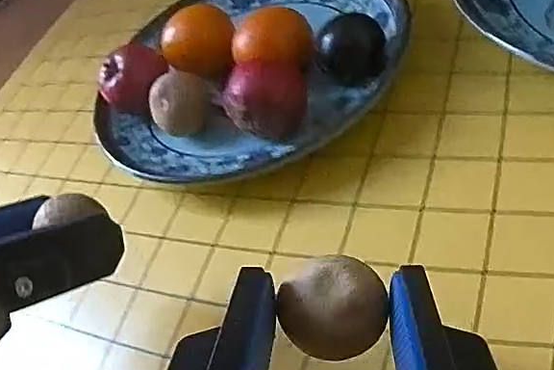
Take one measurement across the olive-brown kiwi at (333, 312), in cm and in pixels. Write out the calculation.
Physical size ≈ 2.2 cm
Opposite edges: (324, 256), (341, 360)
Apparent size = sqrt((341 - 324)^2 + (360 - 256)^2) = 105 px
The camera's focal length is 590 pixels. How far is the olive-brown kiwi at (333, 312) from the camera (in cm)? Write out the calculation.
Depth = focal length * physical size / apparent size = 590 * 2.2 / 105 = 12.4 cm
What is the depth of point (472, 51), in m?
0.24
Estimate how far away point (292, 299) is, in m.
0.12
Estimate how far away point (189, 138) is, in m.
0.24
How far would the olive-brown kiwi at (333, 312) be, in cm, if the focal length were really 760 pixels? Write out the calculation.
Depth = focal length * physical size / apparent size = 760 * 2.2 / 105 = 15.9 cm
